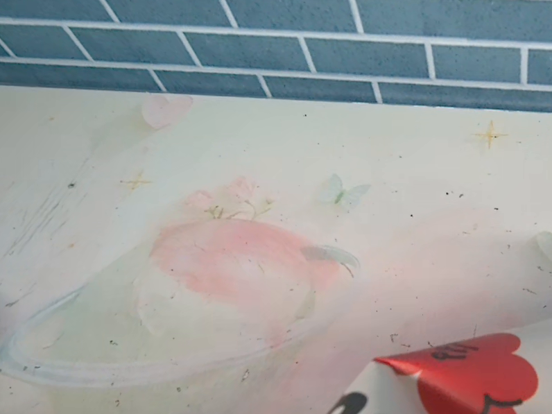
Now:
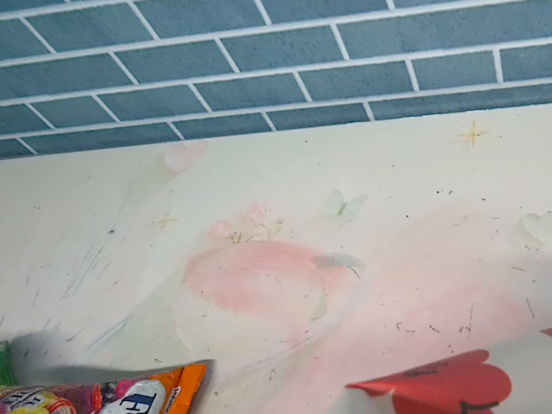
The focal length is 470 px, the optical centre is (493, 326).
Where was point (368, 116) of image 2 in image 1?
[376, 97]
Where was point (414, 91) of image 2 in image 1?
[429, 78]
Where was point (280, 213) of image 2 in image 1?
[270, 192]
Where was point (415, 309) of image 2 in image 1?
[413, 321]
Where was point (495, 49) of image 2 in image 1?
[524, 48]
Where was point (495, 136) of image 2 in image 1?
[513, 141]
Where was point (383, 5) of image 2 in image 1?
out of view
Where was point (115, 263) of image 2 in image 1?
[73, 223]
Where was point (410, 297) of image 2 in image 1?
[408, 307]
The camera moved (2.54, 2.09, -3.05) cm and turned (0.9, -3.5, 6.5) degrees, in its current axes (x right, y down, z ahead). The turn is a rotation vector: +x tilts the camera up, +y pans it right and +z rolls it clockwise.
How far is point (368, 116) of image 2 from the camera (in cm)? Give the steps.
Match in image 1: (376, 97)
Lens distortion: small, but non-square pixels can throw off triangulation
Depth ≈ 53.1 cm
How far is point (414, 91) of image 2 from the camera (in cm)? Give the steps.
Match in image 1: (429, 78)
Lens distortion: small, but non-square pixels can throw off triangulation
Depth ≈ 49.9 cm
